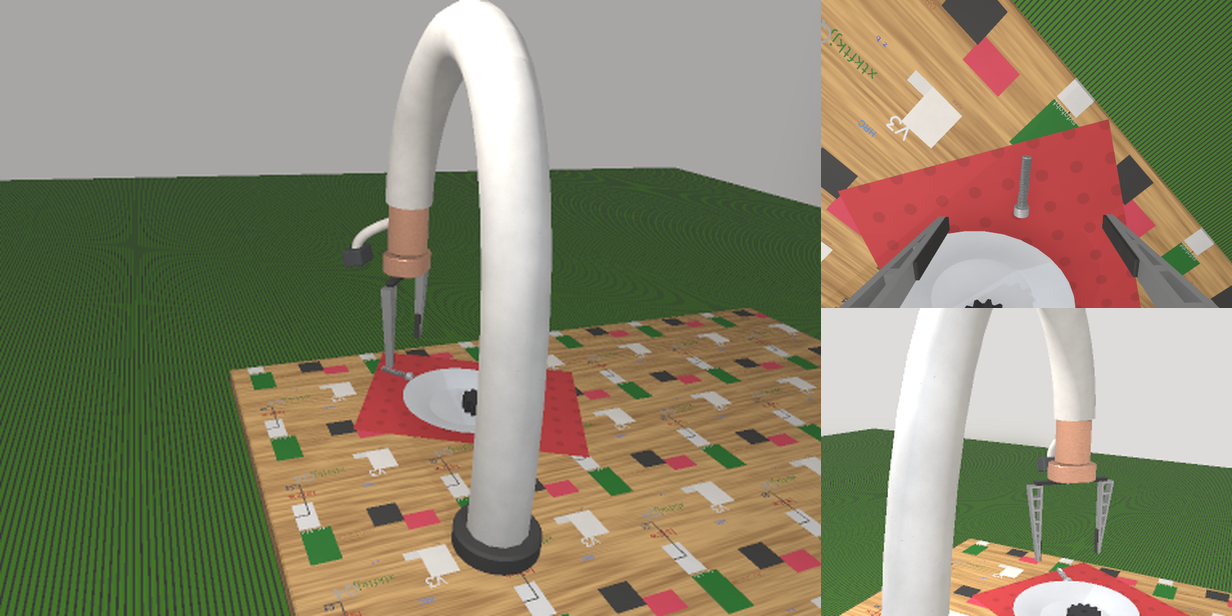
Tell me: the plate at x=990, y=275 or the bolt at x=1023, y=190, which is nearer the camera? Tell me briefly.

the bolt

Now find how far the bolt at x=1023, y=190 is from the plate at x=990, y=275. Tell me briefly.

About 9.2 cm, straight-line.

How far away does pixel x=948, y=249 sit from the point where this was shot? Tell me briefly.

Close to 17.5 cm.

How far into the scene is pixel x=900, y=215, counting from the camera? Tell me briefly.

About 18.1 cm from the camera.

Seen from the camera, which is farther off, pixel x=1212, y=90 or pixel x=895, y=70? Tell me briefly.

Pixel x=1212, y=90, by depth.

